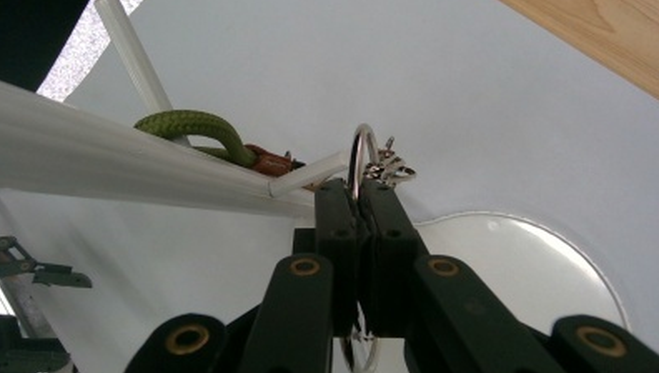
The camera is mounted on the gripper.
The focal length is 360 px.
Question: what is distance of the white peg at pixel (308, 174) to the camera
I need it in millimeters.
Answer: 131 millimeters

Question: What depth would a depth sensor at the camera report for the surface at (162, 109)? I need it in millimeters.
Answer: 118 millimeters

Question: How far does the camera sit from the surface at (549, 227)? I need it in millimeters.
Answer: 255 millimeters

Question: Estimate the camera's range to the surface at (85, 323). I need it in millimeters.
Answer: 352 millimeters

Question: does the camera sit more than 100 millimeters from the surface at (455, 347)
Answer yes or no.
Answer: no

